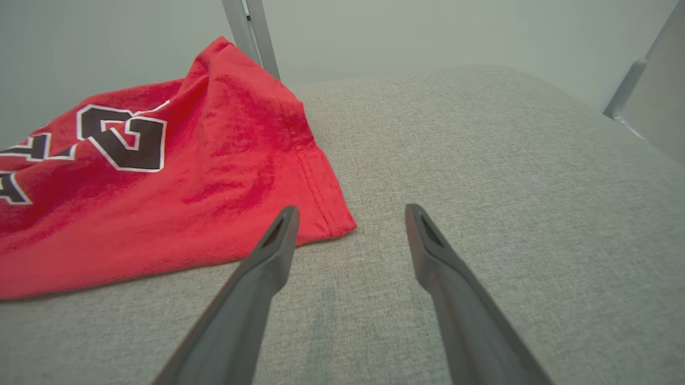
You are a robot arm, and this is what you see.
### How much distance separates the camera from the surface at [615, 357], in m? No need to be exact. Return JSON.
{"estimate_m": 0.11}

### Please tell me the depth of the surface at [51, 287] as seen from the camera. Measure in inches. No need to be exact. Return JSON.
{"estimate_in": 6}

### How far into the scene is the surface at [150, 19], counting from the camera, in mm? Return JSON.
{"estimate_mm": 505}

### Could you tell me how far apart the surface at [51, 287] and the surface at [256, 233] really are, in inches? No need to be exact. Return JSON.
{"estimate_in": 5}

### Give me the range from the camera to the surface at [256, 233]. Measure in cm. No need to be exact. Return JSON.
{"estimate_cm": 17}

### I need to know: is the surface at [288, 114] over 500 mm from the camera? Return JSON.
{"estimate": false}

